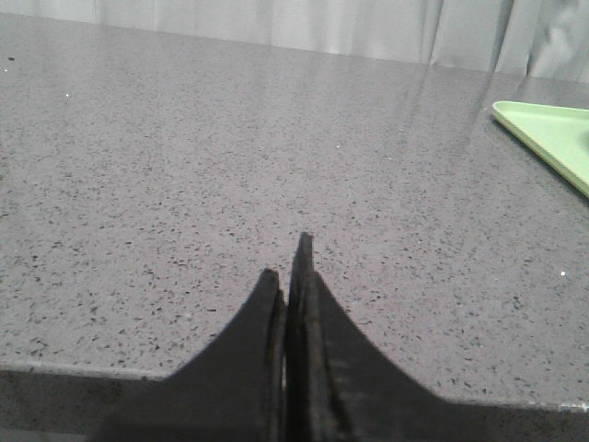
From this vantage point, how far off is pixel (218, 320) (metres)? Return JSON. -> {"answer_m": 0.197}
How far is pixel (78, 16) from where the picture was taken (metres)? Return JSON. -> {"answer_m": 0.711}
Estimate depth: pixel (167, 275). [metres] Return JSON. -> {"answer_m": 0.219}
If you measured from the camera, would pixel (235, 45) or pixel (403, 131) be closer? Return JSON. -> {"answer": "pixel (403, 131)"}
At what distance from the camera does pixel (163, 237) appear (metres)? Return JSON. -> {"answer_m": 0.246}
